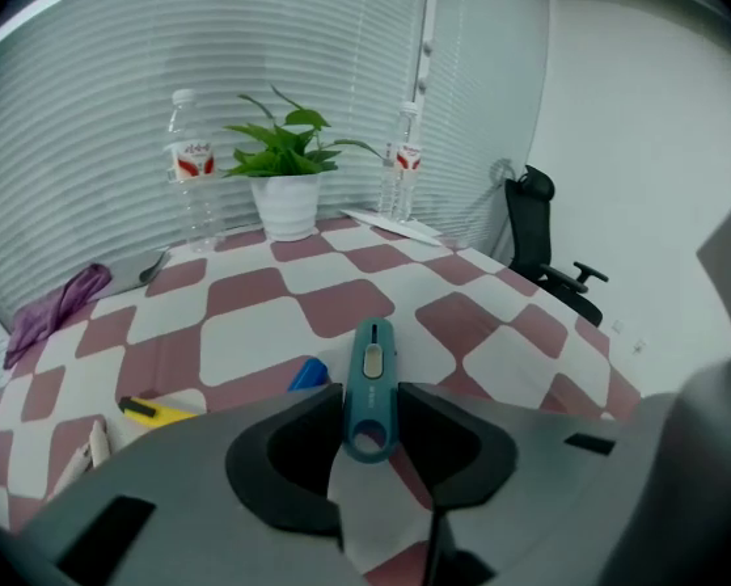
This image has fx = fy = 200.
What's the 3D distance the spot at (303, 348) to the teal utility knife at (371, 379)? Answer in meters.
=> 0.068 meters
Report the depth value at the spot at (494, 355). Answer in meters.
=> 0.156 meters
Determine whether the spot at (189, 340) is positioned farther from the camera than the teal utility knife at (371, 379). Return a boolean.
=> True
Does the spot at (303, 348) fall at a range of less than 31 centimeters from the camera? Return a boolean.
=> True
